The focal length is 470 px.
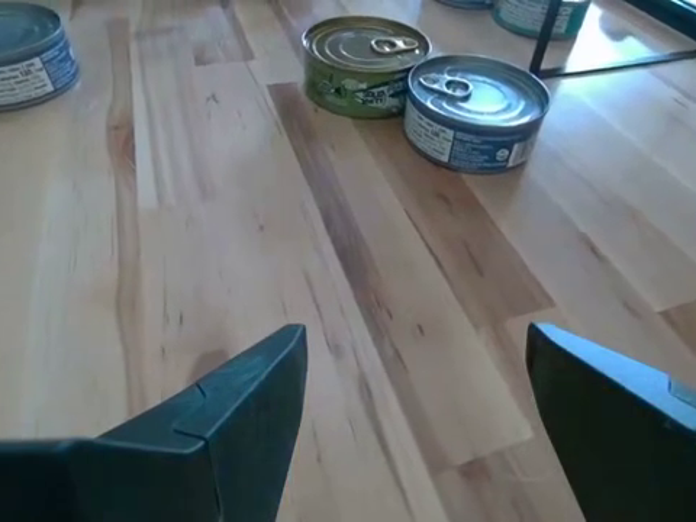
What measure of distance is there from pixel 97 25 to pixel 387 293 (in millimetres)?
349

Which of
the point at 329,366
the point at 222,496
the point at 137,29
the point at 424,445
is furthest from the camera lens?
the point at 137,29

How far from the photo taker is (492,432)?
0.171m

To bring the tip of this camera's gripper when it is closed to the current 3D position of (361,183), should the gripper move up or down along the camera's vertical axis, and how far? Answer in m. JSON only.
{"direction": "up", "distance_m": 0.063}

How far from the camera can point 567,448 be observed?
8.6 centimetres

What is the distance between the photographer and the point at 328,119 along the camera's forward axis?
1.021ft

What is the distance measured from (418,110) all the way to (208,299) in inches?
6.18

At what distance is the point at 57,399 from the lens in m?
0.178

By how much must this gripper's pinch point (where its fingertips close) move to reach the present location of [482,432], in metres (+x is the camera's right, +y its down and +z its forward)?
(0.032, 0.045, 0.063)

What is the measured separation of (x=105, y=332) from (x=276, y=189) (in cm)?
11.1

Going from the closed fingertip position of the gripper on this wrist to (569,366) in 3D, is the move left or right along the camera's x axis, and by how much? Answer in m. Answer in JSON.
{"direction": "right", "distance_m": 0.023}

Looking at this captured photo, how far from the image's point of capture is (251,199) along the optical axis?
0.837ft

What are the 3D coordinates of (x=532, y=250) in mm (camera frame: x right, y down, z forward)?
(95, -6, 236)

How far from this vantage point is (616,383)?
7.1cm

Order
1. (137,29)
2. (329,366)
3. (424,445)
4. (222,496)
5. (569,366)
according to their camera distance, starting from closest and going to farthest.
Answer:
1. (222,496)
2. (569,366)
3. (424,445)
4. (329,366)
5. (137,29)

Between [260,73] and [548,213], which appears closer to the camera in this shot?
[548,213]

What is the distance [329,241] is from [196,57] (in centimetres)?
21.7

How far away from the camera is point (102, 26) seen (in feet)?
1.284

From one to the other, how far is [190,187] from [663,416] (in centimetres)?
24.4

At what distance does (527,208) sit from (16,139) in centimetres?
29.4

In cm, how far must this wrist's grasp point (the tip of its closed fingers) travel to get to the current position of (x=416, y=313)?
10.0

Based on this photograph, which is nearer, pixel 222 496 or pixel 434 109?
pixel 222 496

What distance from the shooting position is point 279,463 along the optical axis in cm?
8.7

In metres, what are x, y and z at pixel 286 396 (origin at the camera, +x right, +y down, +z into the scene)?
(-0.011, 0.025, 0.090)

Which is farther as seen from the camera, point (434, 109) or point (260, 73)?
point (260, 73)

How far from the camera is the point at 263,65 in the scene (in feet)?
1.172

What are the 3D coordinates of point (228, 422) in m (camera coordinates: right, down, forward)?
(-0.016, 0.022, 0.065)
